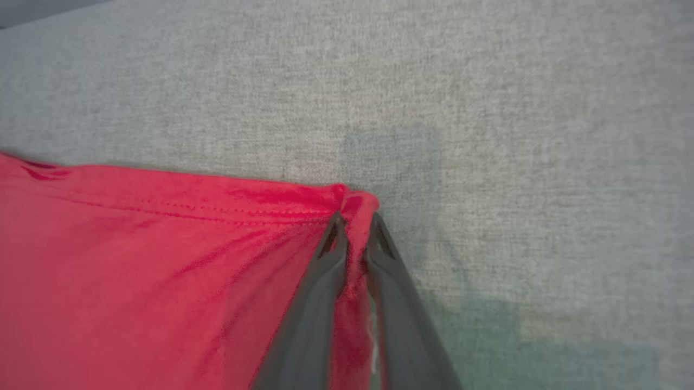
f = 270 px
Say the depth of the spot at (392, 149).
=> approximately 12.1 centimeters
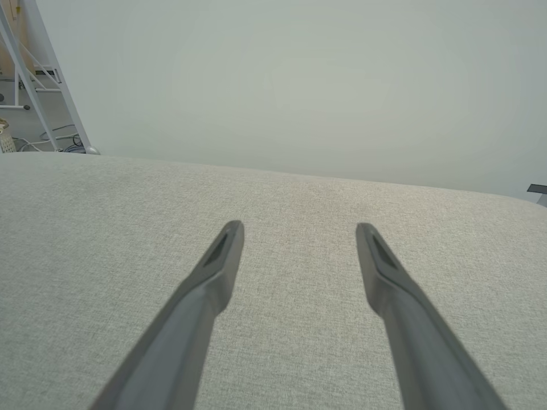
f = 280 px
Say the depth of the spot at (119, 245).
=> approximately 31.4 centimeters
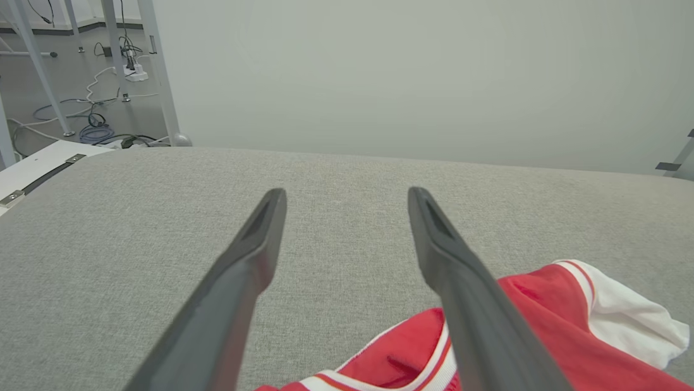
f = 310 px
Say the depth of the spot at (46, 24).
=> approximately 185.1 centimeters
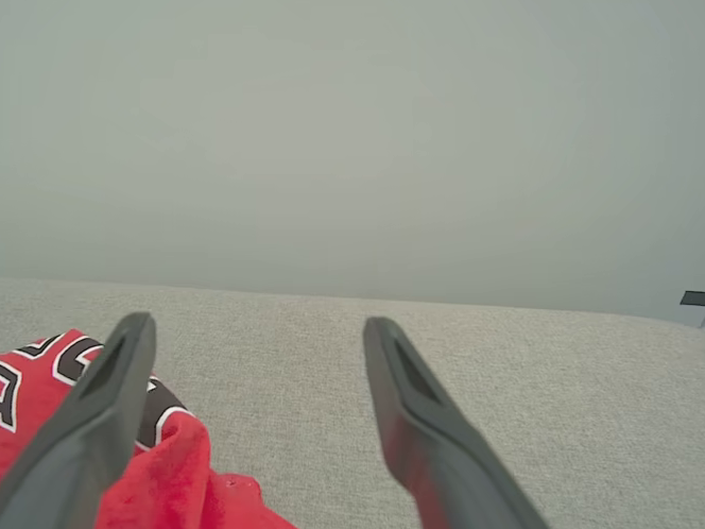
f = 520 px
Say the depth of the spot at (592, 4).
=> approximately 58.1 centimeters
